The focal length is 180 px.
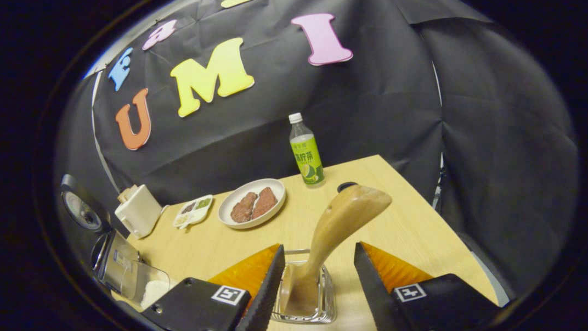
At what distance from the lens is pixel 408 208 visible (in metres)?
0.268

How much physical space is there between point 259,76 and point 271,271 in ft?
2.130

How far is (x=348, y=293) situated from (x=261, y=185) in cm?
41.6

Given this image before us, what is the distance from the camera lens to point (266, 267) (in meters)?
0.102

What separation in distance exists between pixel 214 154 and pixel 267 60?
45.3 centimetres

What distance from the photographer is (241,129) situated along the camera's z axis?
62.5 cm

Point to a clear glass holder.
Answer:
(328, 303)

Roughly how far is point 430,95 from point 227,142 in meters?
0.850

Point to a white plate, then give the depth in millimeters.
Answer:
[252,202], 463 millimeters

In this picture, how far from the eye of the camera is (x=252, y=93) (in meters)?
0.579

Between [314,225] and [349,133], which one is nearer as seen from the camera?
[314,225]

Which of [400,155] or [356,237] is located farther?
[400,155]

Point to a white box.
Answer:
[139, 209]

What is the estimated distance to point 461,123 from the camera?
17.02 inches

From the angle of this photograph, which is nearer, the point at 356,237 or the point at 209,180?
the point at 356,237

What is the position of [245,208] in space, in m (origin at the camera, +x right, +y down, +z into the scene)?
(-0.131, 0.125, 0.443)

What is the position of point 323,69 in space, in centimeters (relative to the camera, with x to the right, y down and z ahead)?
(9.3, -38.8, 53.9)

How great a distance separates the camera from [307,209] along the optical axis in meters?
0.382

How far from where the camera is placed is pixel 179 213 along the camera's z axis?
537mm

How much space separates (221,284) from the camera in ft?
0.249
